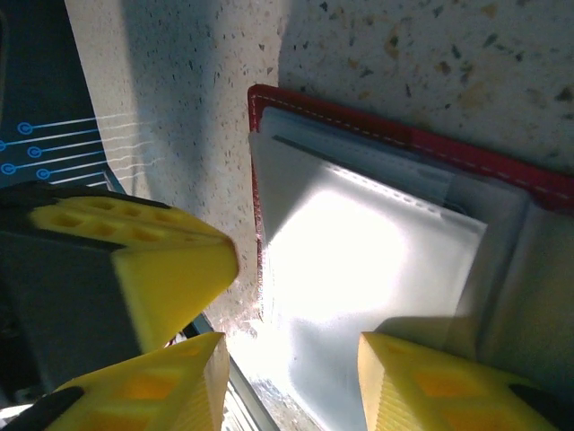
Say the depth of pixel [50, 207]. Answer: ~0.113 metres
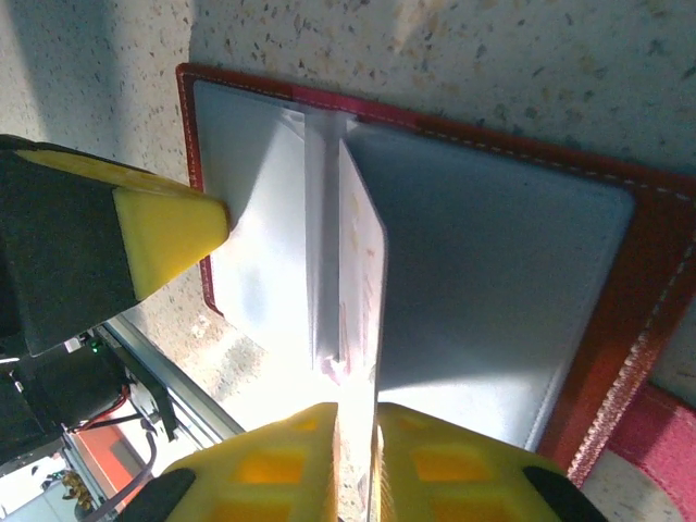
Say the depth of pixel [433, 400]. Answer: ~0.121 metres
